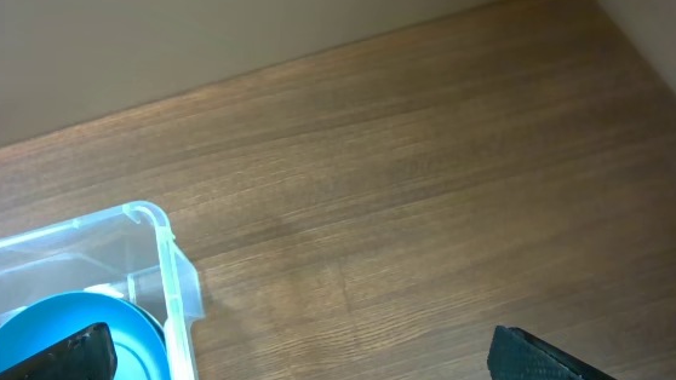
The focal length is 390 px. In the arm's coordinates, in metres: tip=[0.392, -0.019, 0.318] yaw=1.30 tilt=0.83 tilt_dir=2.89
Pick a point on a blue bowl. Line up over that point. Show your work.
Blue bowl: pixel (66, 311)
Where the gripper would land: (318, 359)
Offset right in the picture ≈ -0.239 m
Offset up in the picture ≈ 0.038 m
Picture right, in the arm's axes = (cos(yaw), sin(yaw)) = (cos(1.30), sin(1.30)) = (0.267, 0.964)
Picture up, in the arm's axes = (-sin(yaw), cos(yaw)) = (-0.964, 0.267)
Move = offset right × picture right + offset up × picture up = -0.239 × (0.267, 0.964) + 0.038 × (-0.964, 0.267) = (-0.100, -0.220) m
Goal = tip + move = (0.392, -0.019) + (-0.100, -0.220) = (0.292, -0.239) m
Length of the move = √((-0.100)² + (-0.220)²) = 0.242 m
Lined up to begin with (within 0.02 m)? 0.242 ≥ 0.02, so no
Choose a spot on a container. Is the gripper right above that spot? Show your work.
Container: pixel (109, 254)
Where the gripper would land: (318, 359)
Offset right in the picture ≈ -0.199 m
Offset up in the picture ≈ 0.089 m
Picture right, in the arm's axes = (cos(yaw), sin(yaw)) = (cos(1.30), sin(1.30)) = (0.267, 0.964)
Picture up, in the arm's axes = (-sin(yaw), cos(yaw)) = (-0.964, 0.267)
Move = offset right × picture right + offset up × picture up = -0.199 × (0.267, 0.964) + 0.089 × (-0.964, 0.267) = (-0.139, -0.168) m
Goal = tip + move = (0.392, -0.019) + (-0.139, -0.168) = (0.253, -0.187) m
Length of the move = √((-0.139)² + (-0.168)²) = 0.218 m
Lined up (within 0.02 m)? 0.218 ≥ 0.02, so no
